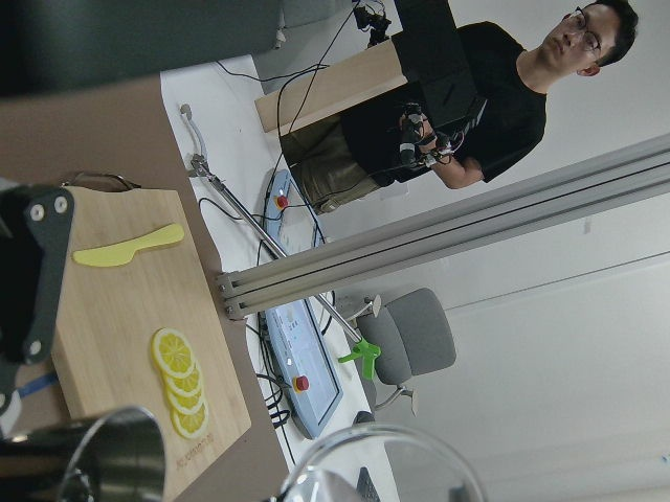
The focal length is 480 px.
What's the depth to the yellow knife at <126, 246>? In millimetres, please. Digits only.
517

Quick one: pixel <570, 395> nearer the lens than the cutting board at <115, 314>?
no

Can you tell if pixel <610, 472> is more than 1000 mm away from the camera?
yes

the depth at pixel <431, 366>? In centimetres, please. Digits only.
246.3

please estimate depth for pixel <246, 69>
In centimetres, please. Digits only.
131.9

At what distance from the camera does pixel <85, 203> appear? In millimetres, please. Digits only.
488

